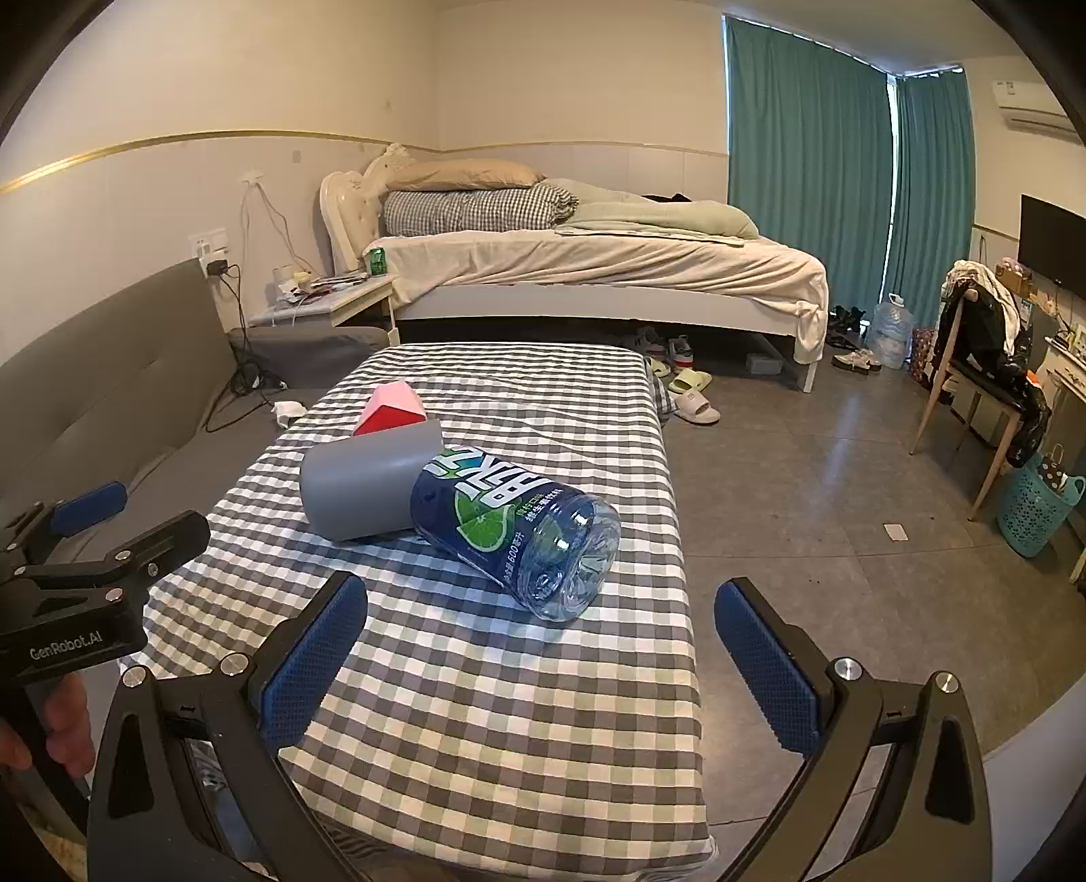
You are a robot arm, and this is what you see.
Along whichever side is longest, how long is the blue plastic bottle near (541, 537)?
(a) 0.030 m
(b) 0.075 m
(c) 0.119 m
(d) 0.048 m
c
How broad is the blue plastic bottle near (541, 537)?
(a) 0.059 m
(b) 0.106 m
a
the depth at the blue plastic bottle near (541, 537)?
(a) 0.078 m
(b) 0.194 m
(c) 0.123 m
b
